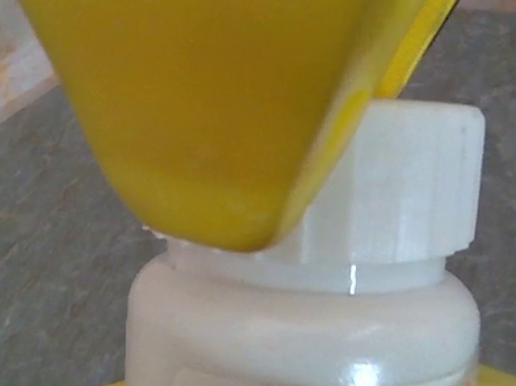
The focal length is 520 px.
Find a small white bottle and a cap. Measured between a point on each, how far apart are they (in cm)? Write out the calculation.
Small white bottle: pixel (301, 373), depth: about 5.2 cm
Cap: pixel (397, 201), depth: about 5.5 cm
Gap in the image plane: about 2.0 cm
Depth gap = 5.5 - 5.2 = 0.3 cm
Distance = sqrt(gap in the image plane^2 + depth gap^2) = sqrt(2.0^2 + 0.3^2) = 2.0 cm
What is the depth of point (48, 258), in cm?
33.4
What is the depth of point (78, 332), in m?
0.29
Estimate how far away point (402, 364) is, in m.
0.05
